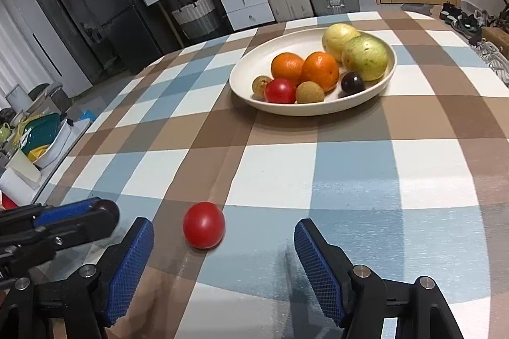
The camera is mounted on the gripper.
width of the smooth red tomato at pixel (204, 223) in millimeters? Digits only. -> 29
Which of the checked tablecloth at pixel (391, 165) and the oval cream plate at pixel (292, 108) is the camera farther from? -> oval cream plate
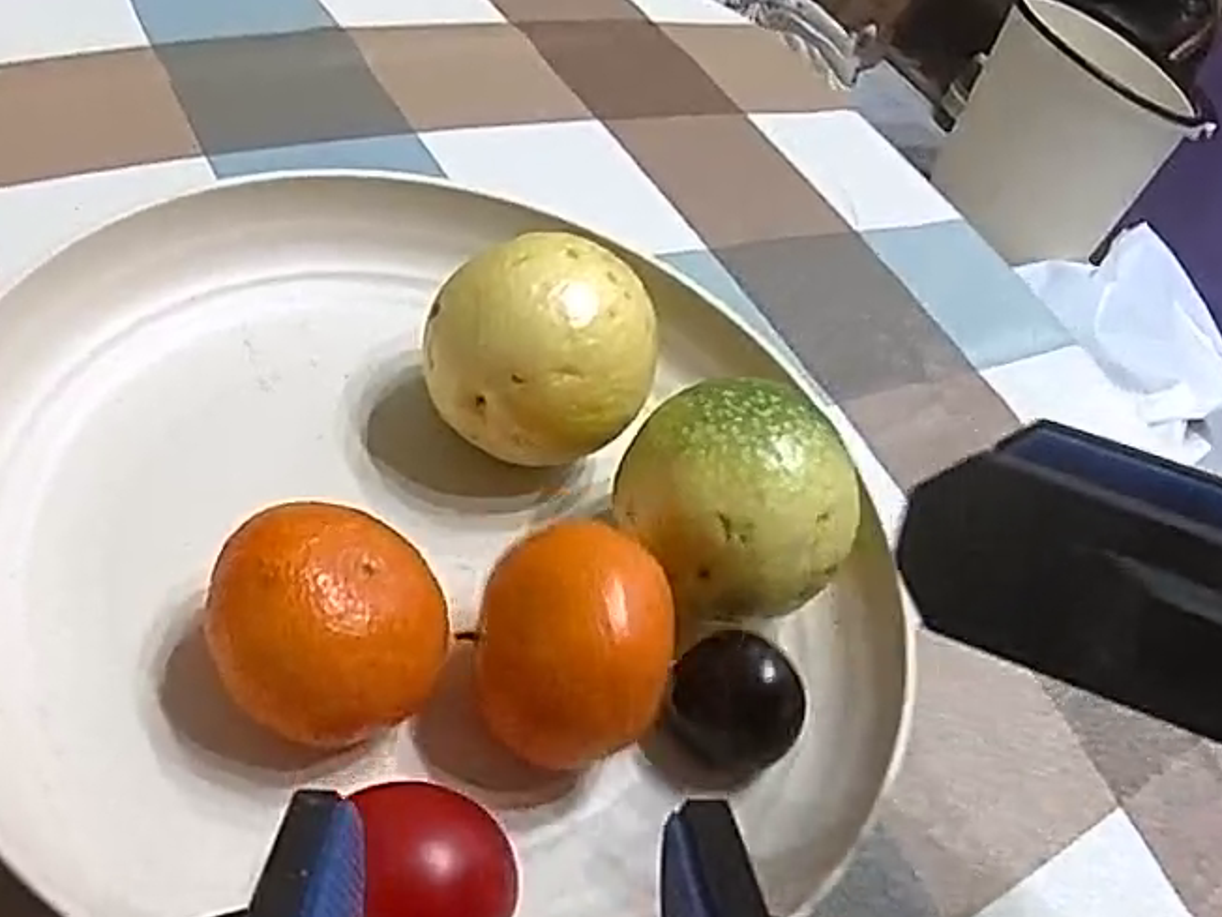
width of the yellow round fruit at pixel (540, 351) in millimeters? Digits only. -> 49
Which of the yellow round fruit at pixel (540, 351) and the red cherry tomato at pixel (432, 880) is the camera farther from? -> yellow round fruit
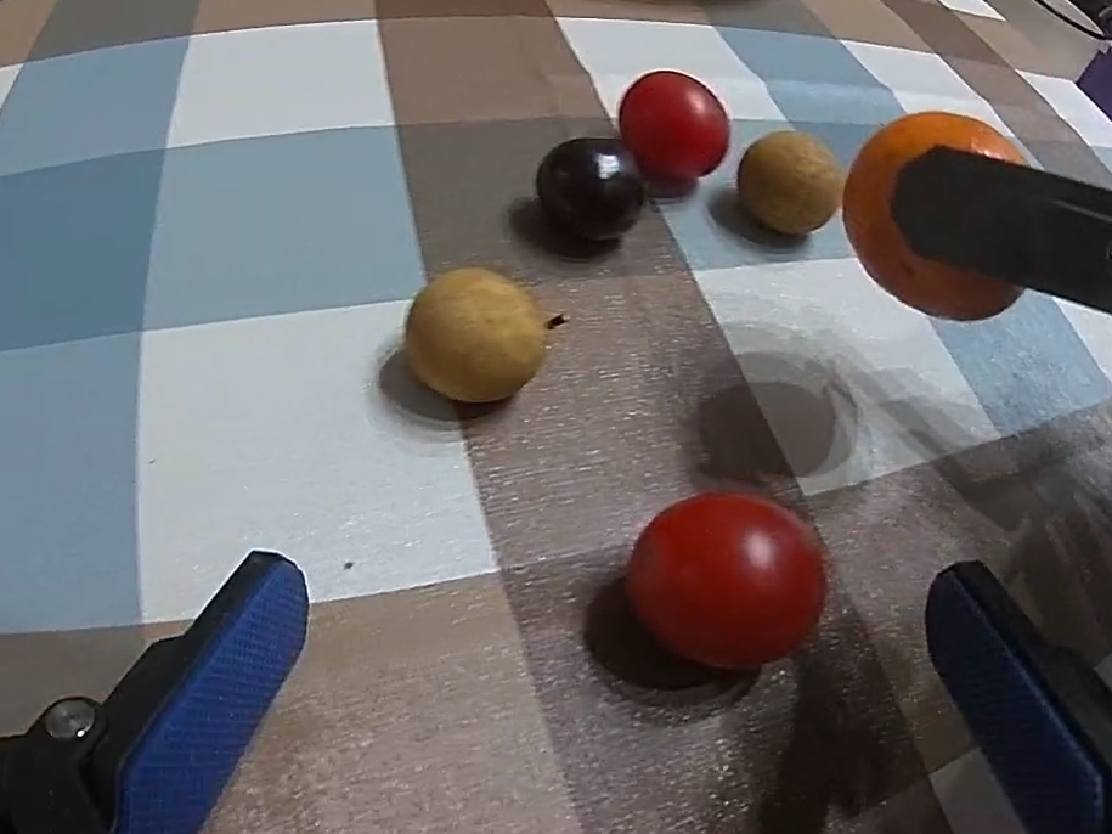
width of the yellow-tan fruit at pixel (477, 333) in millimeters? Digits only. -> 27
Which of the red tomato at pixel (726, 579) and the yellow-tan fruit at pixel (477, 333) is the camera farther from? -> yellow-tan fruit
